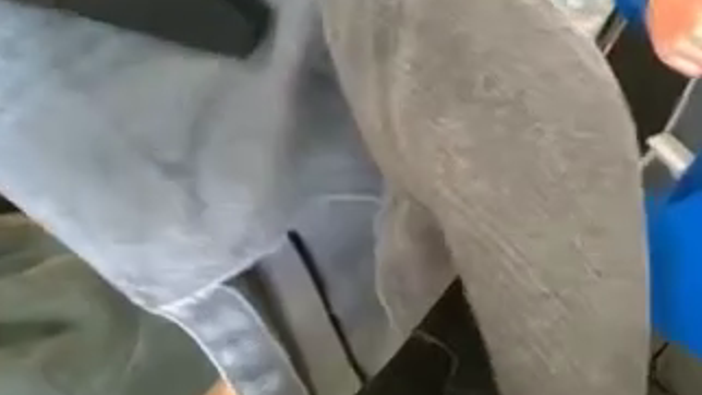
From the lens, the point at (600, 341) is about 0.070 m away.
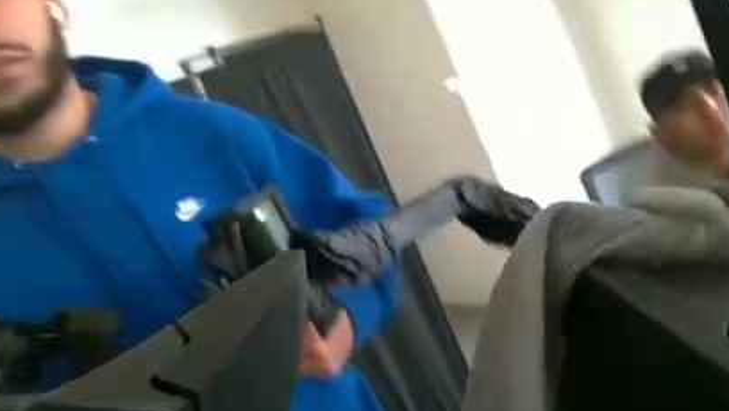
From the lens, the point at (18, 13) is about 0.649 m away.
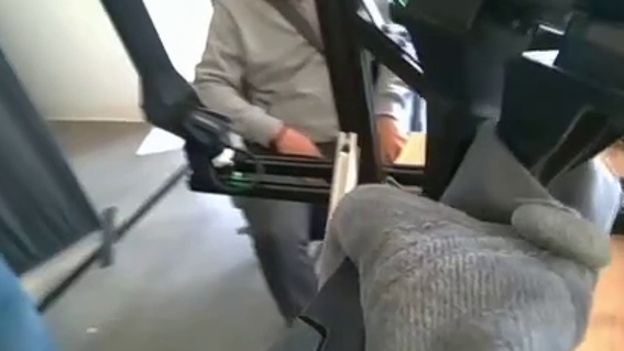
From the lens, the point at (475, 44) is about 0.130 m away.
